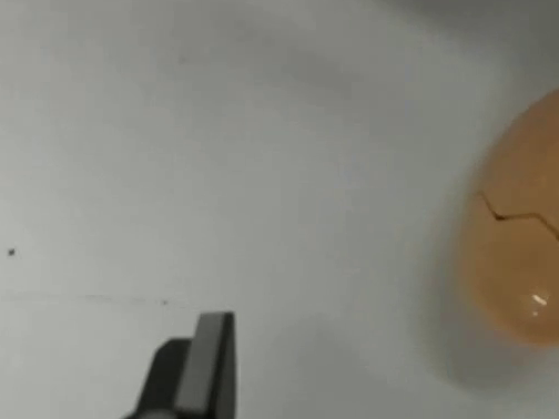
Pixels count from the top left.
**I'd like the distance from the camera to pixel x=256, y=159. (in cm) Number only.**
22.0

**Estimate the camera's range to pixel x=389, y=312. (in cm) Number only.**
22.6

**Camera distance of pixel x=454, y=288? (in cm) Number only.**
22.3

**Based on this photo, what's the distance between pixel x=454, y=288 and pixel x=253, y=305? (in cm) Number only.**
5.6

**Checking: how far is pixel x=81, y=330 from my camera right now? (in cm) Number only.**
23.6

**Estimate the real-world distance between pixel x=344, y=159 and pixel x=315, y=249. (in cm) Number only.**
2.6

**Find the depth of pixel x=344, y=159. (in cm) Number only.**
21.8

